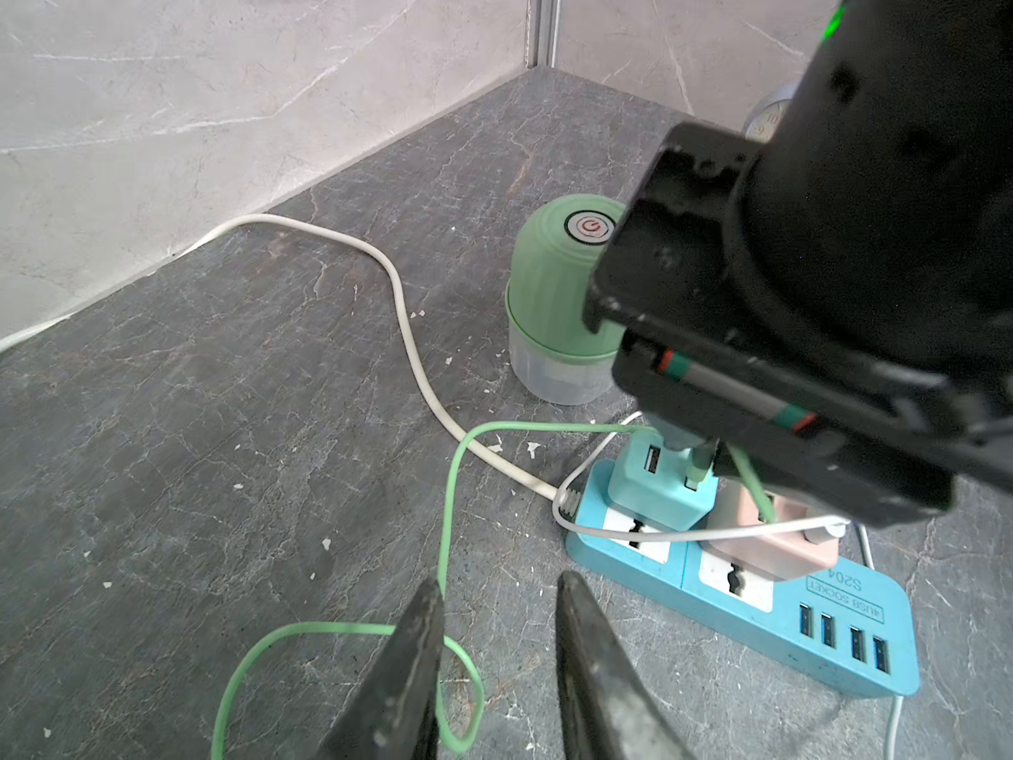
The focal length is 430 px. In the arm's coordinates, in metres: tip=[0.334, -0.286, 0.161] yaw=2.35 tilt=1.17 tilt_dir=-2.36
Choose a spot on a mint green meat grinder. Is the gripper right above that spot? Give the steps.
Mint green meat grinder: pixel (549, 284)
Going straight down, the gripper lands at: (504, 679)
Error right in the image: about 0.026 m
Error up in the image: about 0.150 m
Image right, in the arm's axes = (cos(yaw), sin(yaw)) = (cos(2.35), sin(2.35)) = (-0.703, 0.711)
Image up, in the arm's axes = (-sin(yaw), cos(yaw)) = (-0.711, -0.703)
Move = error right * image right + error up * image up = 0.026 * (-0.703, 0.711) + 0.150 * (-0.711, -0.703) = (-0.125, -0.087) m
Target = tip + move = (0.334, -0.286) + (-0.125, -0.087) = (0.209, -0.373) m
Length of the move = sqrt((-0.125)^2 + (-0.087)^2) = 0.152 m
Lined up (within 0.02 m)? 0.152 >= 0.02, so no
